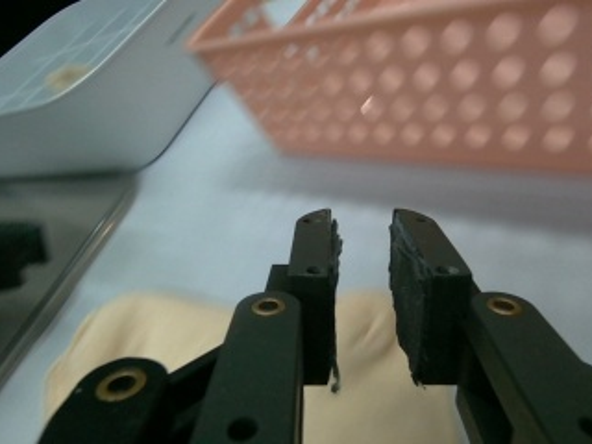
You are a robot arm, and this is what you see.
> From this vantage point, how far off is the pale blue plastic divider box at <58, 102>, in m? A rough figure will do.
0.29
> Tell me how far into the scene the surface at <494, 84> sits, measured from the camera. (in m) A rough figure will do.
0.14
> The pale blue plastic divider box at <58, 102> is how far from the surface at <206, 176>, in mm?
111
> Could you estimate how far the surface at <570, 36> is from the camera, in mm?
110
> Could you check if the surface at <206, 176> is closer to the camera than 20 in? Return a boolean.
true
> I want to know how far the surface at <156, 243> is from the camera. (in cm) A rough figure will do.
26
